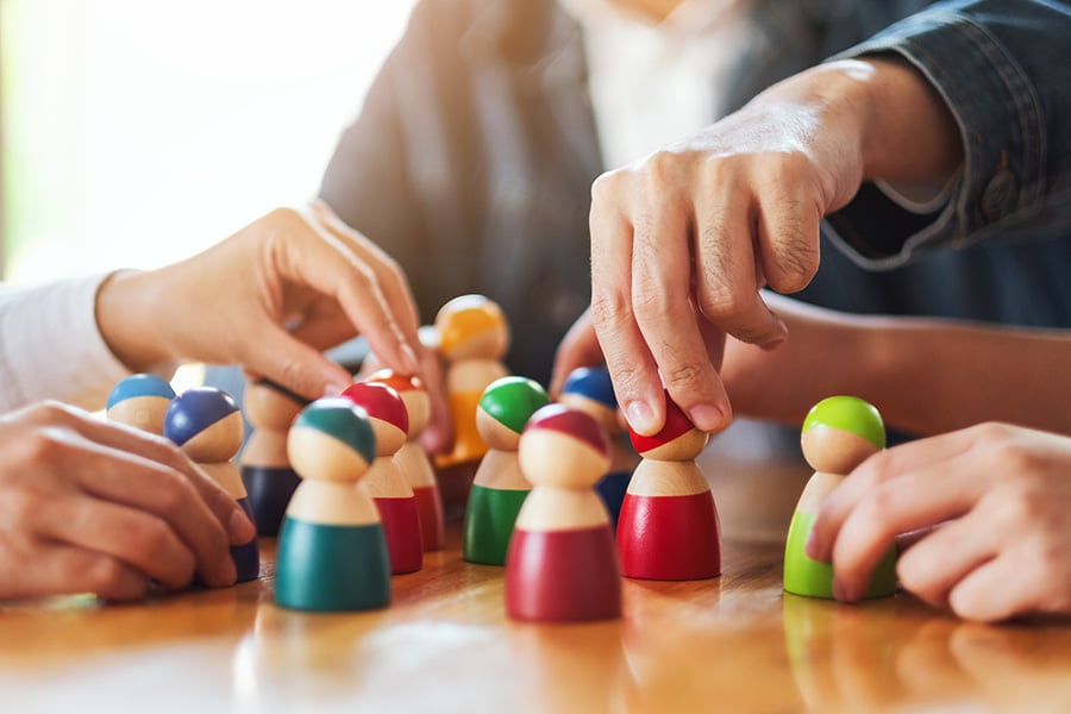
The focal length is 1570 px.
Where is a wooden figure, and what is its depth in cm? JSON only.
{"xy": [563, 524], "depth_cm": 51.1}
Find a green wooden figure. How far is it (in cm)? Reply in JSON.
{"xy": [332, 517], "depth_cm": 52.0}
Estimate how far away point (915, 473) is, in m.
0.52
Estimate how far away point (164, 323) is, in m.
0.74
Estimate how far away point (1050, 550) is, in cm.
50.0
